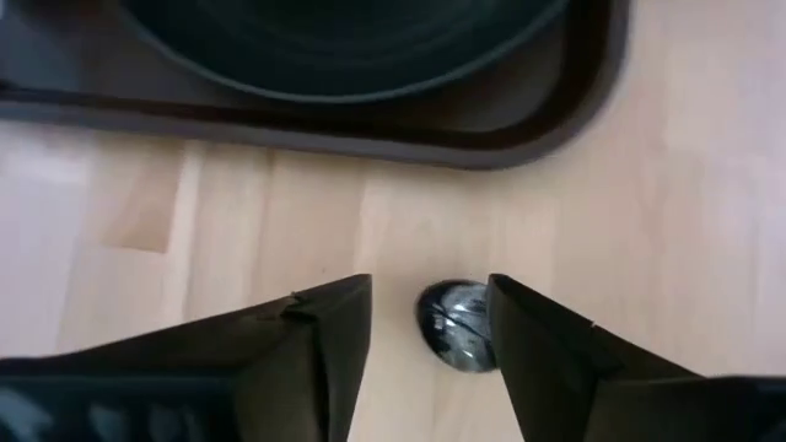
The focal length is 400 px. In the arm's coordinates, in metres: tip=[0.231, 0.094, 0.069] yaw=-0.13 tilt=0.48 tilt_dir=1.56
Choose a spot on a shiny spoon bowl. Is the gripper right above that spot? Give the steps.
Shiny spoon bowl: pixel (456, 325)
Where the gripper would land: (429, 288)
Error right in the picture ≈ 0.010 m
Error up in the picture ≈ -0.015 m
Picture right, in the arm's axes = (cos(yaw), sin(yaw)) = (cos(-0.13), sin(-0.13)) = (0.992, -0.130)
Picture up, in the arm's axes = (-sin(yaw), cos(yaw)) = (0.130, 0.992)
Move = error right × picture right + error up × picture up = 0.010 × (0.992, -0.130) + (-0.015) × (0.130, 0.992) = (0.008, -0.016) m
New position = tip + move = (0.231, 0.094) + (0.008, -0.016) = (0.239, 0.078) m
Distance to move = √(0.008² + (-0.016)²) = 0.018 m
Lined up (within 0.02 m)? 0.018 < 0.02, so yes
